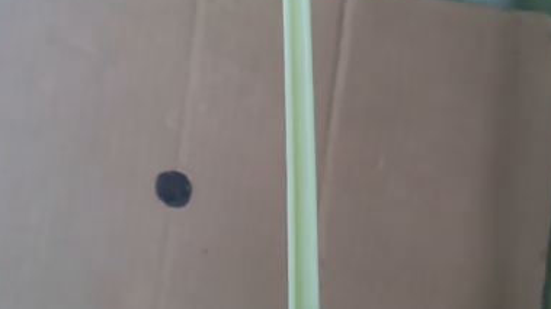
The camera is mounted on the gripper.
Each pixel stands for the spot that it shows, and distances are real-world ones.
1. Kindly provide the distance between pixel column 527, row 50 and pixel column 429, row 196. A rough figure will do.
approximately 11 centimeters
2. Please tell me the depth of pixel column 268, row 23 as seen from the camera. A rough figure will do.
approximately 39 centimeters
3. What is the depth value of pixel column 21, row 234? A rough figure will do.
approximately 39 centimeters
